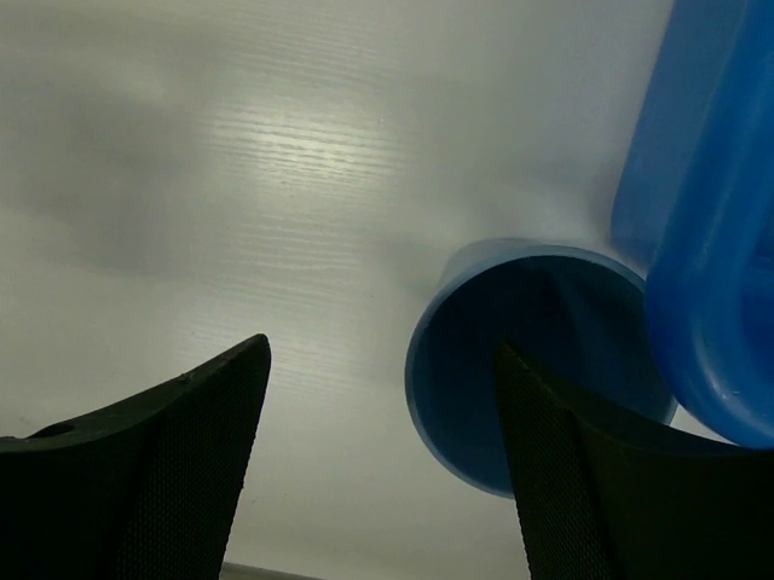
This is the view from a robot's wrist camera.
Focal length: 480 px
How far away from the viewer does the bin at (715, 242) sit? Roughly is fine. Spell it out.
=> Twelve centimetres
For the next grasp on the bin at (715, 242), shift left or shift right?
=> Right
